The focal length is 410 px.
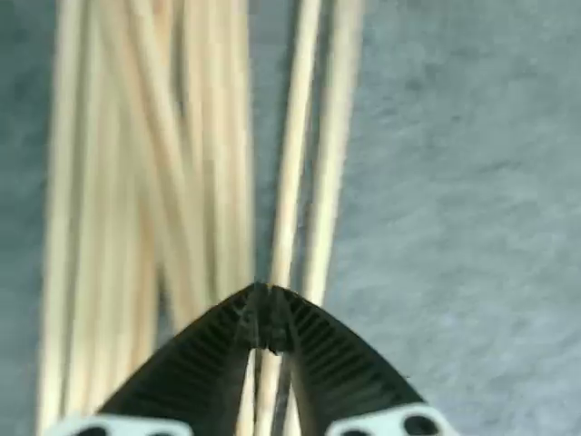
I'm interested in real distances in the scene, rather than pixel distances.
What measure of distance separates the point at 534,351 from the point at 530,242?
0.135 ft

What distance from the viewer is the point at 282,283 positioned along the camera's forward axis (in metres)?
0.138

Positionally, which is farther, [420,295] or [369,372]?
[420,295]

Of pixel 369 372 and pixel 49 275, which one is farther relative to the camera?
pixel 49 275

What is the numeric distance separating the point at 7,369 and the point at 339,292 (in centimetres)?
10.7

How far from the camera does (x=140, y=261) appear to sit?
122mm

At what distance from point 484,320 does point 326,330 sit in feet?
0.245

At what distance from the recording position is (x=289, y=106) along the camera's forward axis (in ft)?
0.444

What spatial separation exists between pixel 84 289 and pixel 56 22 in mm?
80

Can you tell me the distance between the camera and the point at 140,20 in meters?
0.121

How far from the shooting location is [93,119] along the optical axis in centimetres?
11.7

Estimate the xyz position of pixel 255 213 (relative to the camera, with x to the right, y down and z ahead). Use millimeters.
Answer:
(-15, -1, 136)

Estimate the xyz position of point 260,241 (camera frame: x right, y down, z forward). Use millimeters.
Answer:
(-14, 8, 137)

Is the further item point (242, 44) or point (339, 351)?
point (242, 44)

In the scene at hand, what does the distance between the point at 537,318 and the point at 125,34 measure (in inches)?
6.65

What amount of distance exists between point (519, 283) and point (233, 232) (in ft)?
0.347

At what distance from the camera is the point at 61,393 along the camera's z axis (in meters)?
0.120

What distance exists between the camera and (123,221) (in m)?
0.120

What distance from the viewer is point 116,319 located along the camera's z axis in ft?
0.396

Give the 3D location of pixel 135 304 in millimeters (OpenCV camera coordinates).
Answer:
(-49, 26, 122)

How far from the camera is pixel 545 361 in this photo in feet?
0.507
